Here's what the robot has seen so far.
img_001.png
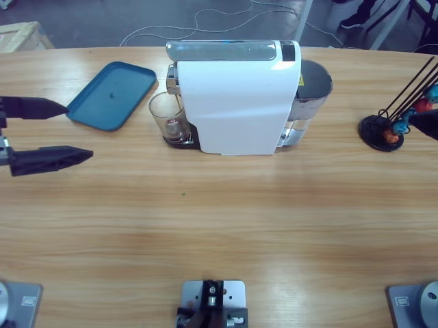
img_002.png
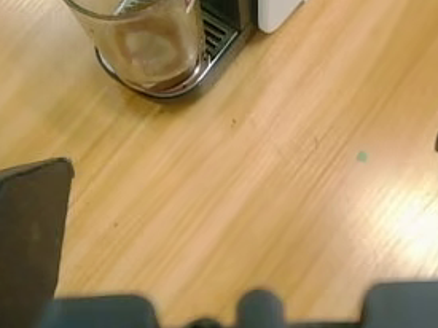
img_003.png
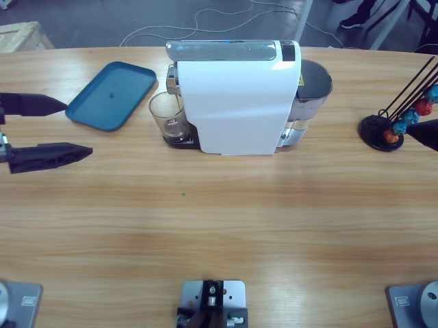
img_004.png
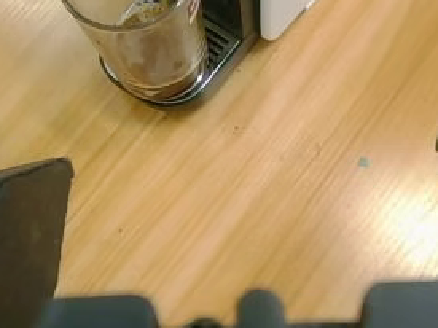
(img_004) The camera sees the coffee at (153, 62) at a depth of 0.28 m.
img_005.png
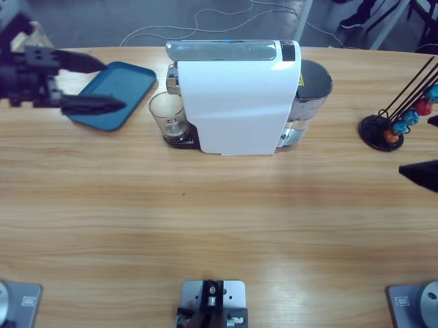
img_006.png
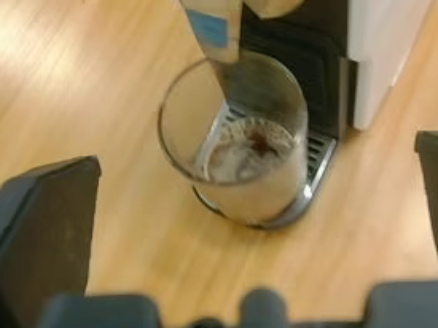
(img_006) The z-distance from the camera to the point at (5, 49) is 0.42 m.
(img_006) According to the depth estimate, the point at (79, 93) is 0.39 m from the camera.
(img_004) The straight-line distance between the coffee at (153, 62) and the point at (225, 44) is 0.07 m.
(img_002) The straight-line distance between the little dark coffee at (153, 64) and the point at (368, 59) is 0.16 m.
